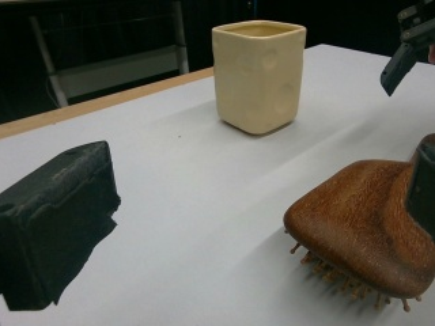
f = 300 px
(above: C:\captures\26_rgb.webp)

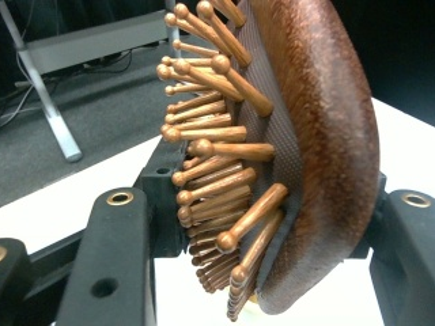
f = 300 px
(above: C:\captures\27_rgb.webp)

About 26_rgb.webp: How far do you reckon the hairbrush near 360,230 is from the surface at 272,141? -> 18.3 centimetres.
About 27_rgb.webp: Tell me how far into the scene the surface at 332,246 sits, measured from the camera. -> 6.5 centimetres.
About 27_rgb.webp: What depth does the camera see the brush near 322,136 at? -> 5.9 centimetres.
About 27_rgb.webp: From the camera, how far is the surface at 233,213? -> 9.3 centimetres.
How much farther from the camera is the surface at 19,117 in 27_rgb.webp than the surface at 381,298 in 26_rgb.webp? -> 141.0 centimetres.
